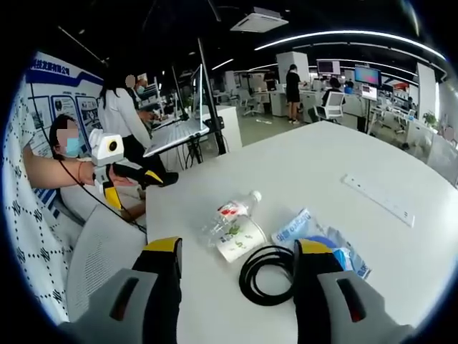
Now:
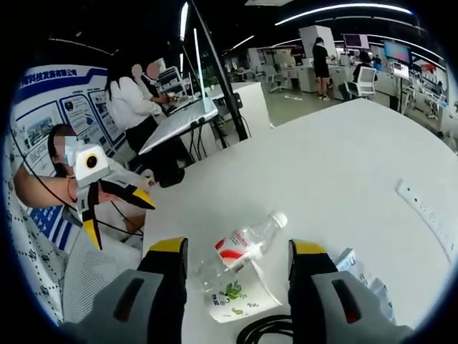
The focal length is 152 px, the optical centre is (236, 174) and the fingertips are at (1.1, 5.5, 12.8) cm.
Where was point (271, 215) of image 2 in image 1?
[251, 193]
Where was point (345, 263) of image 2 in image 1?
[301, 216]
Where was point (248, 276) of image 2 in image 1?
[243, 220]
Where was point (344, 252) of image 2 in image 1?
[300, 211]
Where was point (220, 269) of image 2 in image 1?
[222, 223]
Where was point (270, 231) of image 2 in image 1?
[251, 201]
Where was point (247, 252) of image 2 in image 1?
[239, 211]
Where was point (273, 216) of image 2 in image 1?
[252, 193]
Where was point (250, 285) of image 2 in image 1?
[245, 223]
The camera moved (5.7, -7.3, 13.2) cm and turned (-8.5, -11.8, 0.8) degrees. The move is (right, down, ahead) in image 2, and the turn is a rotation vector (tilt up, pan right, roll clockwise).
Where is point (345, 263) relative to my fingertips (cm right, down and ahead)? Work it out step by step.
Same point in image 1: (301, 216)
Lens distortion: too large to triangulate
Depth ≈ 13.6 cm
Right of the camera ≈ 14.5 cm
Down from the camera ≈ 11.9 cm
From the fingertips = (right, down, depth) − fingertips = (14.5, 11.9, 13.6) − (1.1, 5.5, 12.8) = (13.4, 6.4, 0.8) cm
Would closing now pinch that exact spot? no
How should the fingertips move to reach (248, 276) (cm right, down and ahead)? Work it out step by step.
Same point in image 1: (243, 220)
Lens distortion: too large to triangulate
Depth ≈ 14.5 cm
Right of the camera ≈ 1.4 cm
Down from the camera ≈ 11.8 cm
From the fingertips = (right, down, depth) − fingertips = (1.4, 11.8, 14.5) − (1.1, 5.5, 12.8) = (0.3, 6.3, 1.7) cm
Would closing now pinch that exact spot? no
